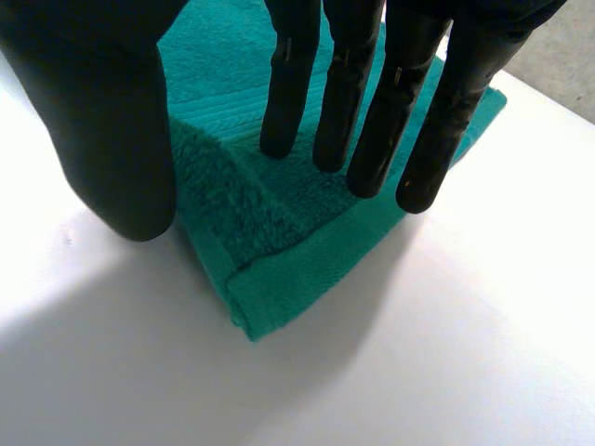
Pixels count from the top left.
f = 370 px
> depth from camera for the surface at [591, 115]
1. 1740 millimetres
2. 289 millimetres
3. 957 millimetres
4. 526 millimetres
4. 526 millimetres
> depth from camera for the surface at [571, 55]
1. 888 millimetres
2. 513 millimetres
2. 513 millimetres
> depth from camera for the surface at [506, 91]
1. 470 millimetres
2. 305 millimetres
1. 470 millimetres
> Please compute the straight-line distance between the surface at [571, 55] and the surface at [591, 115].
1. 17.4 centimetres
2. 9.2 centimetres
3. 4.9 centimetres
2. 9.2 centimetres
